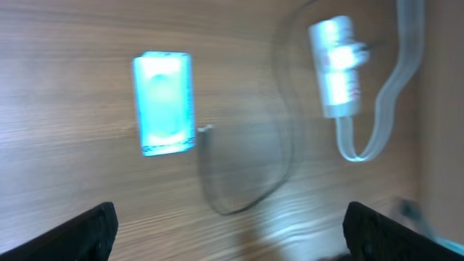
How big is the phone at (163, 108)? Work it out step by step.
Real span ≈ 15.4 cm
Opposite edges: (161, 51), (166, 153)
Span in pixels = sqrt((166 - 161)^2 + (153 - 51)^2) = 102 px
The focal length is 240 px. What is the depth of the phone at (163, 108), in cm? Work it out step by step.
Distance from the camera = focal length * real span / span in pixels = 240 * 15.4 / 102 = 36.2 cm
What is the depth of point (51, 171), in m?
0.30
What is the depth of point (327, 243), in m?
0.54
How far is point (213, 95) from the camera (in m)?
0.40
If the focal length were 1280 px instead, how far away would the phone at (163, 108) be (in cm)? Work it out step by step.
Distance from the camera = focal length * real span / span in pixels = 1280 * 15.4 / 102 = 193.3 cm
